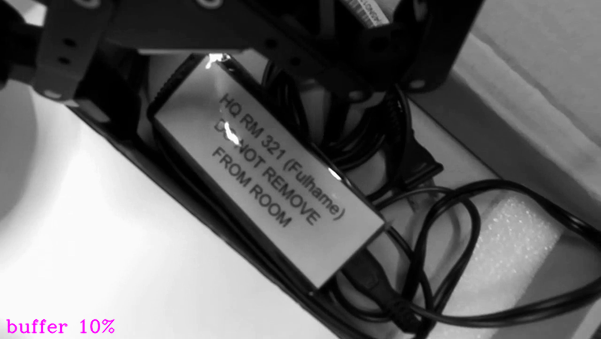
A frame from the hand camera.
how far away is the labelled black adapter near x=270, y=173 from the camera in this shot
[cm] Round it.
It's 15 centimetres away.
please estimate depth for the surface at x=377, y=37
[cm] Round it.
It's 11 centimetres away.
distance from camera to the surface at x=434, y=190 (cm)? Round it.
18 centimetres from the camera.
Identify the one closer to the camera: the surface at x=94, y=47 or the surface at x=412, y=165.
The surface at x=94, y=47, by the look of it.
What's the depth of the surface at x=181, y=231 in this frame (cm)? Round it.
Roughly 18 centimetres.
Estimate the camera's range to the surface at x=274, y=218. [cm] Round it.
The surface at x=274, y=218 sits about 15 centimetres away.
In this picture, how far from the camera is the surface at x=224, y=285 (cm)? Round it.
I'd say 18 centimetres.
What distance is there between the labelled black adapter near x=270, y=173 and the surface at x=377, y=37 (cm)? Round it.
Somewhere around 7 centimetres.
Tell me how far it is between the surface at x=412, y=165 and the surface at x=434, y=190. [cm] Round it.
Best guess: 2 centimetres.
